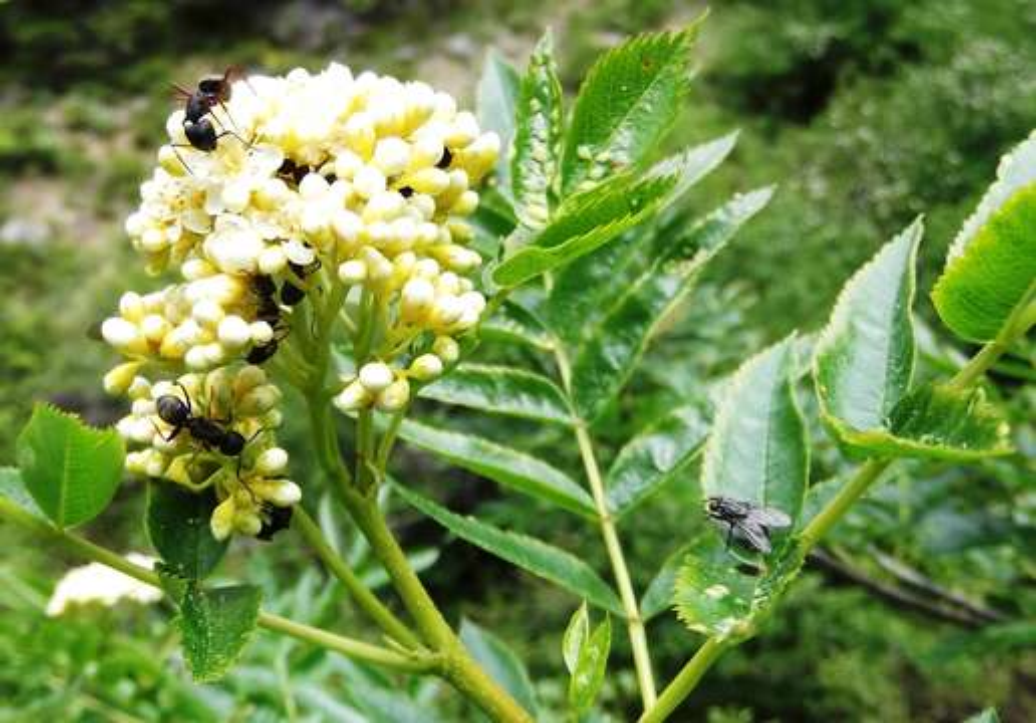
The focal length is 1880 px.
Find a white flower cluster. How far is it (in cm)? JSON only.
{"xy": [298, 242], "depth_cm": 15.9}
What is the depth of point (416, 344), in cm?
16.7
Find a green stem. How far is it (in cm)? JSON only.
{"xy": [611, 545], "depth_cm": 19.1}
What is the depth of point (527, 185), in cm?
17.7
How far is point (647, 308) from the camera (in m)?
0.204
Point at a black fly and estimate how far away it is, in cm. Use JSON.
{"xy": [745, 521], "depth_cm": 16.6}
